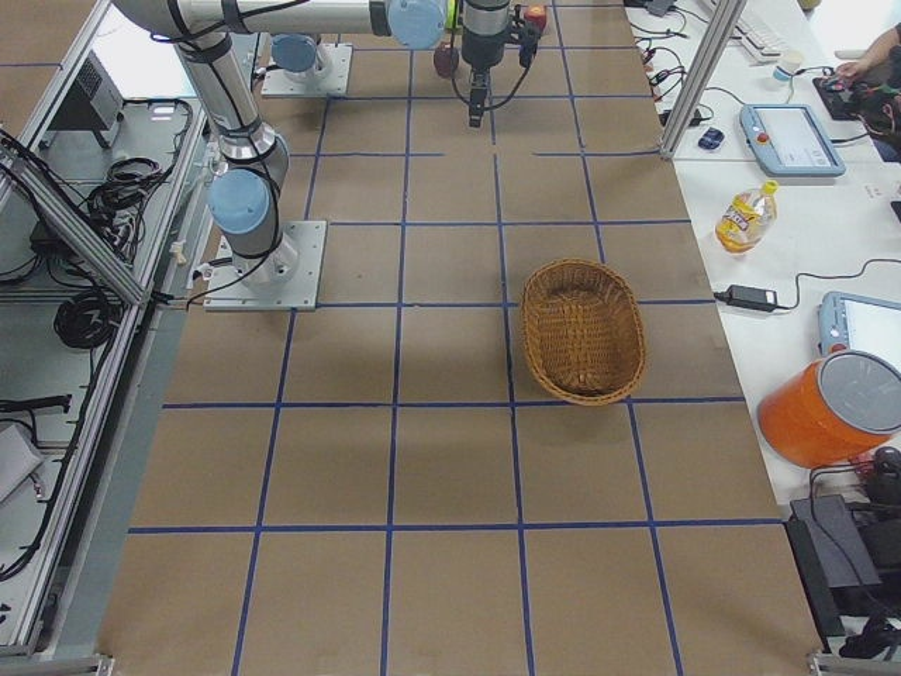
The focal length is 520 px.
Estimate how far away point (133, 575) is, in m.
0.909
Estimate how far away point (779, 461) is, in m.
1.072
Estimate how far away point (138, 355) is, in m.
2.031
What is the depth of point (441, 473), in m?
0.994
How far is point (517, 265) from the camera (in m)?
1.227
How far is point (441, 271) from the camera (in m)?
1.226
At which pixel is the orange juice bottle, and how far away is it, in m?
(748, 214), 1.264 m
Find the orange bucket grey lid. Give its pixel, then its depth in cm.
(836, 407), 91.7 cm
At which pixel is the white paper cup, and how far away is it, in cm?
(789, 62), 162.7 cm
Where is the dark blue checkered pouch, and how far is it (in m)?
(711, 138), 1.523 m
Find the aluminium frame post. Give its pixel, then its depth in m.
(722, 28), 1.097 m
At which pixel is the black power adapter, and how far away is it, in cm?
(760, 299), 125.4 cm
